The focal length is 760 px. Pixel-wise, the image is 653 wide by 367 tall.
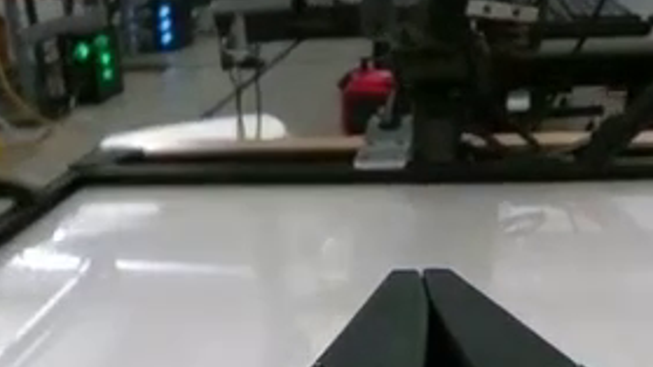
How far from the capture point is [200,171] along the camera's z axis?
789mm

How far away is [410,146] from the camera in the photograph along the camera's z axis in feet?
2.52

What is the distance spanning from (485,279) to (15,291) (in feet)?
1.13

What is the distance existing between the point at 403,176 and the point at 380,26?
0.24 m

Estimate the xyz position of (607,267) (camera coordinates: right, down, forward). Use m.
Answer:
(0.201, 0.060, 0.533)

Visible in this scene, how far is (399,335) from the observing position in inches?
3.22

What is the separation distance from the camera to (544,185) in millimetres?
701

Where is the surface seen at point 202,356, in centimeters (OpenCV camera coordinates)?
(-7.5, 10.6, 46.7)

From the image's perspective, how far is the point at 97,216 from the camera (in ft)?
2.35

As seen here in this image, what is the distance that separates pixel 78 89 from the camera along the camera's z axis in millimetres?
5144

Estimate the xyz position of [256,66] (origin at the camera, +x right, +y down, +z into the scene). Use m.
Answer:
(-0.109, -0.183, 1.196)

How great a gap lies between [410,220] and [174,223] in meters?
0.21

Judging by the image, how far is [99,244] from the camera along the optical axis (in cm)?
65.1

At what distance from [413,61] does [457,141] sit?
0.10 meters

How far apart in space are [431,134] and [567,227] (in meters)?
0.18

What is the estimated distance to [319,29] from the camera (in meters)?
0.57

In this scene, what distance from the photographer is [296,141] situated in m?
0.86
